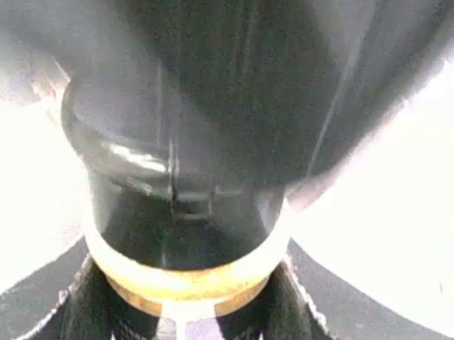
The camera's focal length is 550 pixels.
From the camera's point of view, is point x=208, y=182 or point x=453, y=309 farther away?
point x=453, y=309

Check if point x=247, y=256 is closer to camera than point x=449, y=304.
Yes

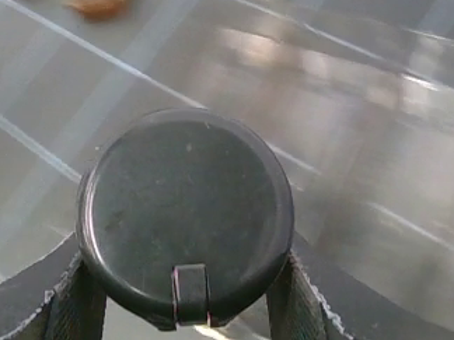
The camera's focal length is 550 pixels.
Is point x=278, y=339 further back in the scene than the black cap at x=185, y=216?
Yes

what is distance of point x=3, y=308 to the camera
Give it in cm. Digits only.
8.2

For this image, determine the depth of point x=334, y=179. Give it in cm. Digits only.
40.9

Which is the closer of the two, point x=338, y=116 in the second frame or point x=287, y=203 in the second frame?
point x=287, y=203 in the second frame

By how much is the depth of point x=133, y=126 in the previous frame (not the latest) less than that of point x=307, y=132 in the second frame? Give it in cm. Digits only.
34.9

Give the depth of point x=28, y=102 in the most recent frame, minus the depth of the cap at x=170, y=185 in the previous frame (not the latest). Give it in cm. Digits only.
43.4

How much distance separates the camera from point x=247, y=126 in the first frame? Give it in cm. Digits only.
8.3

